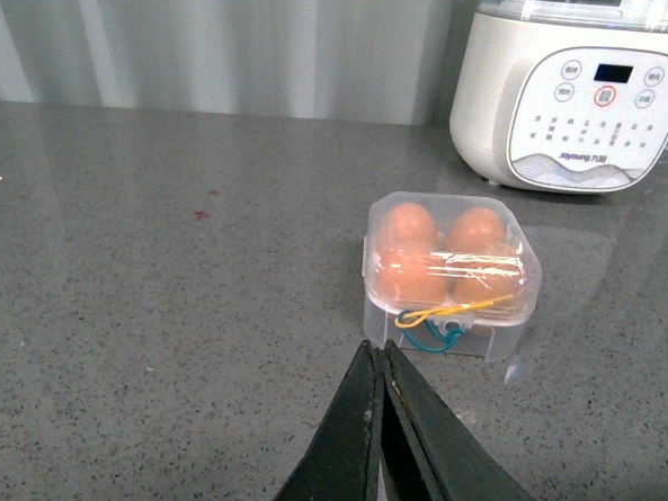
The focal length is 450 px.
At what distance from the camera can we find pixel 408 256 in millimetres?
247

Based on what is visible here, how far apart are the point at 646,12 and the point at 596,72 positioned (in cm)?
8.2

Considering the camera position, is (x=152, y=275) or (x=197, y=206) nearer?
(x=152, y=275)

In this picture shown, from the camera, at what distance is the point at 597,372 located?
26.2 cm

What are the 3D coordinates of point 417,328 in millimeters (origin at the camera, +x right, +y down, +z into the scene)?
(47, 44, 255)

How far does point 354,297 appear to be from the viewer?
0.309 metres

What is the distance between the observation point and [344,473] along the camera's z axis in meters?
0.062

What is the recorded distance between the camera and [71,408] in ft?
0.708

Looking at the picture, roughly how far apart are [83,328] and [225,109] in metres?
0.506

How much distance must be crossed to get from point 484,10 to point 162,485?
0.506 metres

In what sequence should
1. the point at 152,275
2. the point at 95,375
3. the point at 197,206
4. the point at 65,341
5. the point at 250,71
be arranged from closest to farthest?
the point at 95,375, the point at 65,341, the point at 152,275, the point at 197,206, the point at 250,71

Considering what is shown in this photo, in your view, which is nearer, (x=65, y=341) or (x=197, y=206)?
(x=65, y=341)

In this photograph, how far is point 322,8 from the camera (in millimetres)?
616

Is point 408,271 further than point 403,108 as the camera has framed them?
No

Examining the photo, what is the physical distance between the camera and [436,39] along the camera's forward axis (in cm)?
63.4

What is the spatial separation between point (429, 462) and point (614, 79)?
1.443 feet

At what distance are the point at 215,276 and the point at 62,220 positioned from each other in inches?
6.51

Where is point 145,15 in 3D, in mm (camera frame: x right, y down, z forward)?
(-261, -327, 625)

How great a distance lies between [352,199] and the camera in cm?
45.3

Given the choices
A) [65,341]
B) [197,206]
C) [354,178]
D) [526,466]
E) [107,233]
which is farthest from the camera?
[354,178]

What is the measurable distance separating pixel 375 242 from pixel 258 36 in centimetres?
49.4

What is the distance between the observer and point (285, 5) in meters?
0.617

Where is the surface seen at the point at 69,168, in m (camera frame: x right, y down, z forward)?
(-0.287, -0.089, 0.484)
